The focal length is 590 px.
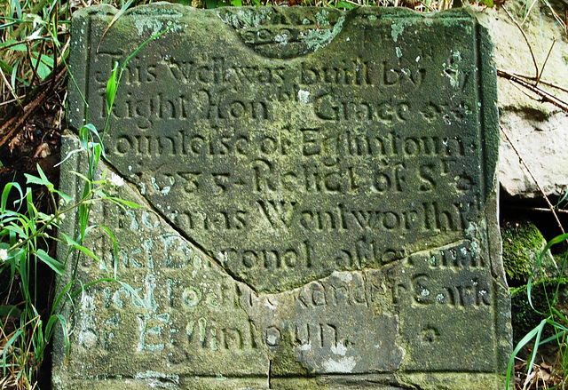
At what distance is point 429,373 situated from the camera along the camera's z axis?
234 cm

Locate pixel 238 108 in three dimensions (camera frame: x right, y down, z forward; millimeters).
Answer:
(-197, -371, 2529)

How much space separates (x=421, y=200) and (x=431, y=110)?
40 centimetres

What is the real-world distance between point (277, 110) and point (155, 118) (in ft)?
1.70

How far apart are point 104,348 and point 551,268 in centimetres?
231

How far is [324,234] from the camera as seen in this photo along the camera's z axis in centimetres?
245

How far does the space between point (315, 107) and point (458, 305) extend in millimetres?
1021

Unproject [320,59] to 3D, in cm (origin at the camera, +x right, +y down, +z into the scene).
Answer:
(16, -59, 258)

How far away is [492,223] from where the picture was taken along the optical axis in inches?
97.1

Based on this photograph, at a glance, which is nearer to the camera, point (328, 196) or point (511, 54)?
point (328, 196)

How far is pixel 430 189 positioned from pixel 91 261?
144 cm

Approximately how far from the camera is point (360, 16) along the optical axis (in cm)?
262

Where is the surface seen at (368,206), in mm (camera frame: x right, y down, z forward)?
(356, 48, 2465)

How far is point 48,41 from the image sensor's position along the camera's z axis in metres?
3.30

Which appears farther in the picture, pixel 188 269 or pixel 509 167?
pixel 509 167

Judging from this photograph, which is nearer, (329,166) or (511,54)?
(329,166)

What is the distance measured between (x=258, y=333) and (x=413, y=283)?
0.66m

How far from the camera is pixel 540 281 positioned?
284cm

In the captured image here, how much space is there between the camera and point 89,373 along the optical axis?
90.6 inches

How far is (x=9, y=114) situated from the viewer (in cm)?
314

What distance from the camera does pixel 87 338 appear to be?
7.64ft
